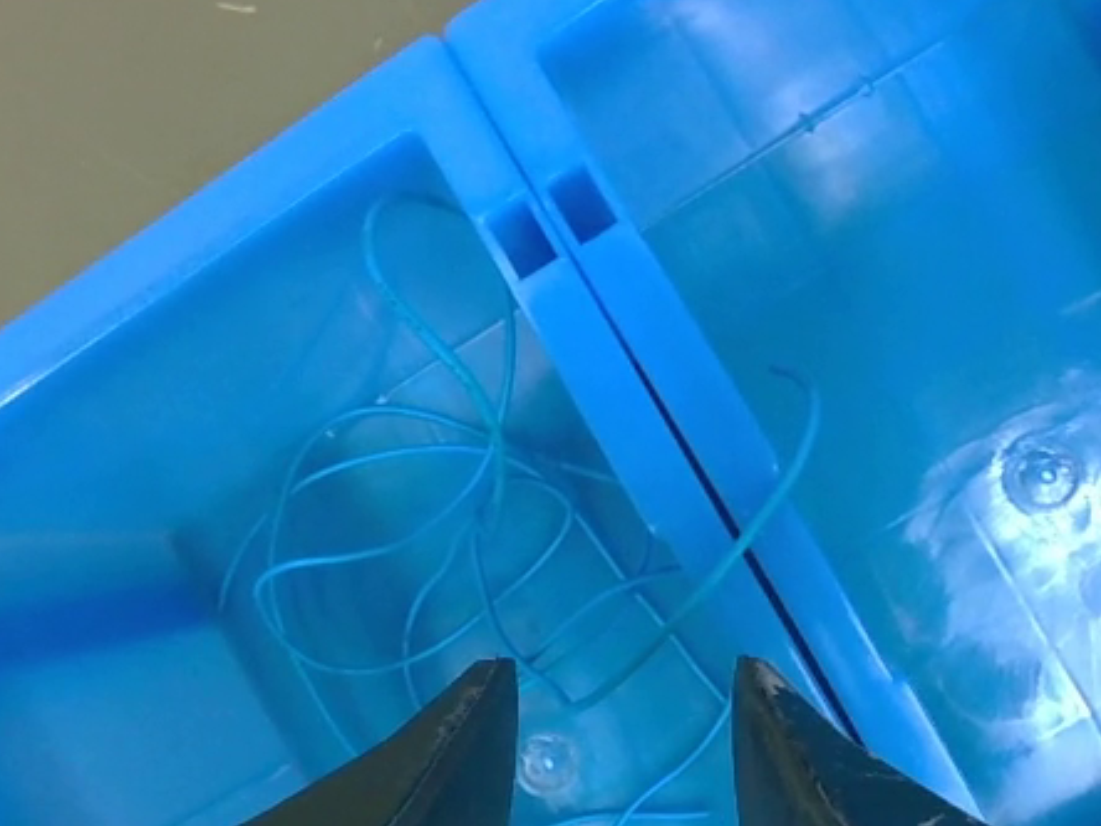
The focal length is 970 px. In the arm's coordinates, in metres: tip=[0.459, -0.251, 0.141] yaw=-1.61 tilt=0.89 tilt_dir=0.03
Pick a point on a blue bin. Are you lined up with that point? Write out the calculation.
Blue bin: pixel (1055, 217)
Spot straight below the gripper: (661, 638)
Error right in the picture ≈ 0.103 m
Error up in the picture ≈ 0.108 m
Picture right, in the arm's axes = (cos(yaw), sin(yaw)) = (cos(-1.61), sin(-1.61)) = (-0.039, -0.999)
Picture up, in the arm's axes = (-sin(yaw), cos(yaw)) = (0.999, -0.039)
Move = error right × picture right + error up × picture up = 0.103 × (-0.039, -0.999) + 0.108 × (0.999, -0.039) = (0.104, -0.107) m
Goal = tip + move = (0.459, -0.251) + (0.104, -0.107) = (0.563, -0.358) m
Distance to move = √(0.104² + (-0.107)²) = 0.149 m
Lined up (within 0.02 m)? 0.149 ≥ 0.02, so no
